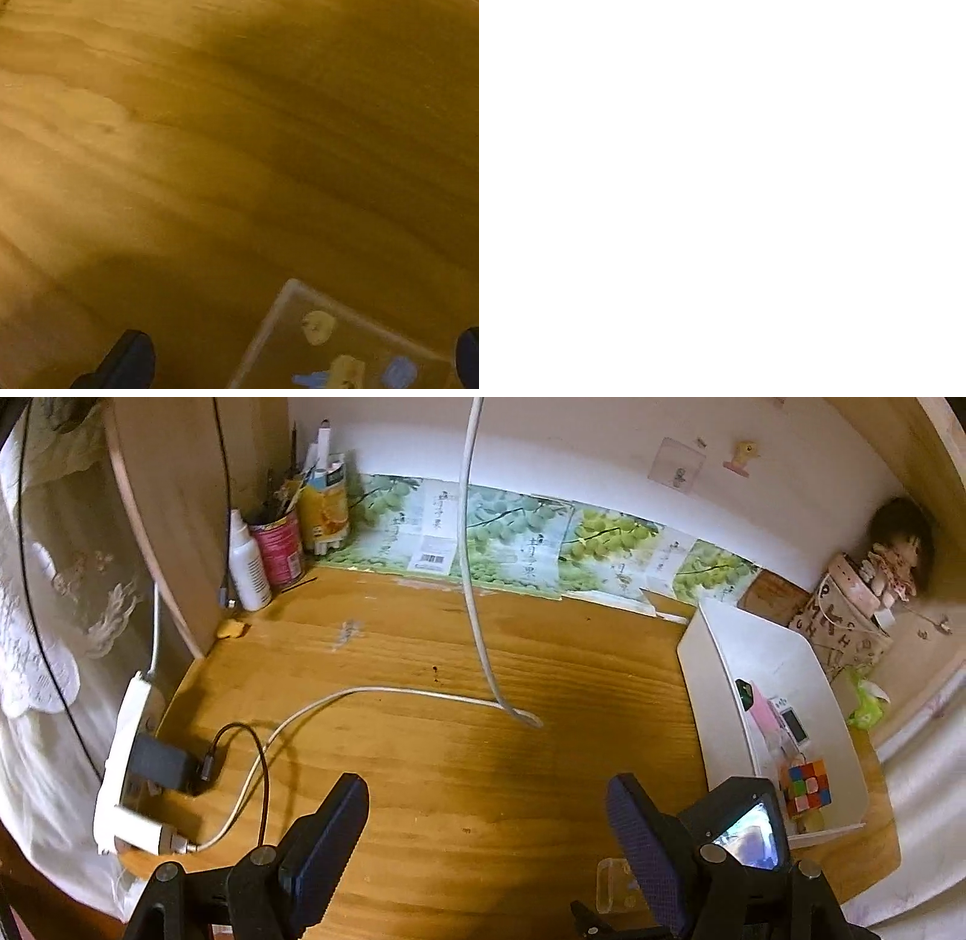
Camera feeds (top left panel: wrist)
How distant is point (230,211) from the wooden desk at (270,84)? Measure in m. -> Around 0.061 metres
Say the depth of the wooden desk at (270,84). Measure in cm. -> Around 16.7 centimetres
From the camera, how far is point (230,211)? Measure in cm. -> Around 14.8 centimetres
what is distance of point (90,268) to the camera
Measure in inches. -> Around 5.8 inches
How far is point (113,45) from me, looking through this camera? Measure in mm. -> Around 190 millimetres
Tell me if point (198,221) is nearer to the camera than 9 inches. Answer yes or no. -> Yes
